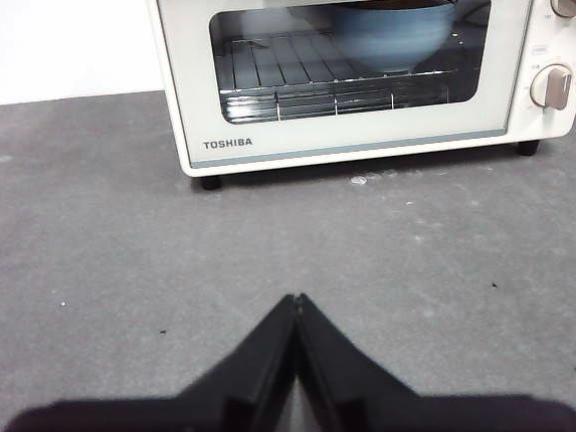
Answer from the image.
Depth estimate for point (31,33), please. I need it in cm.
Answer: I'd say 64.0 cm.
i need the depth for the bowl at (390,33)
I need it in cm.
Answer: Roughly 35.6 cm.
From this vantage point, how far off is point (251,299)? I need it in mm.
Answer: Roughly 299 mm.
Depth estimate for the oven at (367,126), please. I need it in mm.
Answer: About 398 mm from the camera.
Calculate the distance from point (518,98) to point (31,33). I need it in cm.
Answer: Close to 62.5 cm.
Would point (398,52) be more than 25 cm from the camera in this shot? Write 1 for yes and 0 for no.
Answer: 1
